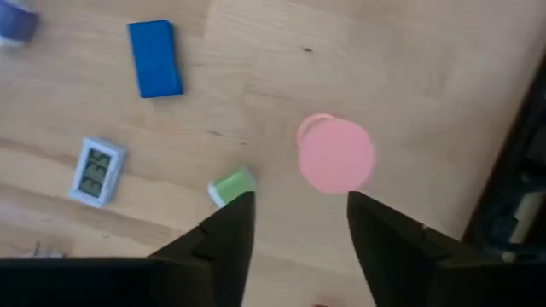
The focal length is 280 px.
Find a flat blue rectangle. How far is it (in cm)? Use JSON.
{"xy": [154, 57], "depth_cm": 21.6}
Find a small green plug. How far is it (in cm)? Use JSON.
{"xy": [231, 185], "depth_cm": 22.8}
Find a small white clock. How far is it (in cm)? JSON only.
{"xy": [93, 170], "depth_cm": 24.4}
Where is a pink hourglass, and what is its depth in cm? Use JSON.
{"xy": [334, 155], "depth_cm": 15.1}
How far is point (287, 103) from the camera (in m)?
0.238
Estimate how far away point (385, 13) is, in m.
0.221
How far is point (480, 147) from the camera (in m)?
0.241
